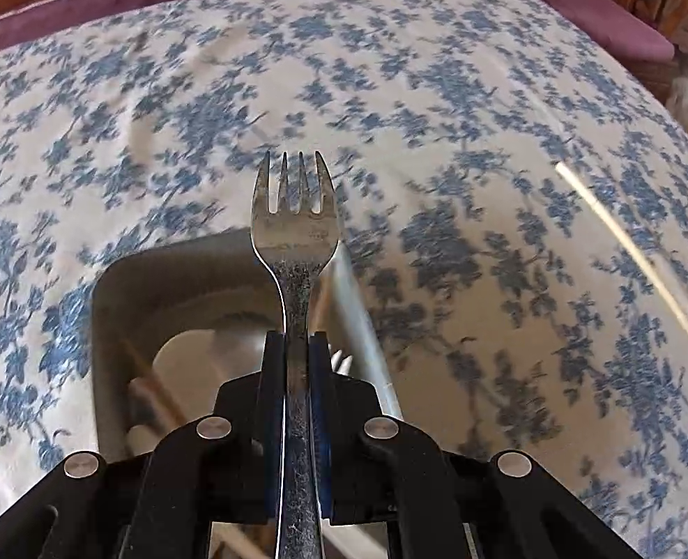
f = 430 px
Q: the depth at the spot at pixel (238, 519)?
A: about 69 mm
Q: Say the depth of the spot at pixel (20, 38).
A: about 625 mm
Q: If you measured from the camera, how much farther would the spot at pixel (247, 120) be than the spot at pixel (6, 481)?
A: about 157 mm
Q: I want to know how far the spot at pixel (556, 40) is from the camera.
A: about 470 mm
